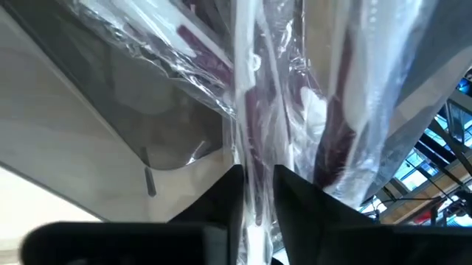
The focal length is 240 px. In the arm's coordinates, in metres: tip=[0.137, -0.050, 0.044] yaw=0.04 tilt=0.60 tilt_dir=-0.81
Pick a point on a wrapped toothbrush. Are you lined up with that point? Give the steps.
Wrapped toothbrush: at (247, 132)
Where the gripper would land if it went straight down: (257, 170)
Error right in the picture: about 0.001 m
Error up in the picture: about 0.014 m
Picture right, in the arm's axes = (cos(yaw), sin(yaw)) = (cos(0.04), sin(0.04)) = (0.999, 0.040)
Picture up, in the arm's axes = (-sin(yaw), cos(yaw)) = (-0.040, 0.999)
Move = error right * picture right + error up * picture up = 0.001 * (0.999, 0.040) + 0.014 * (-0.040, 0.999) = (0.000, 0.014) m
Target = tip + move = (0.137, -0.050) + (0.000, 0.014) = (0.137, -0.036) m
Length of the move = sqrt(0.000^2 + 0.014^2) = 0.014 m
Lined up (within 0.02 m)? 0.014 < 0.02, so yes
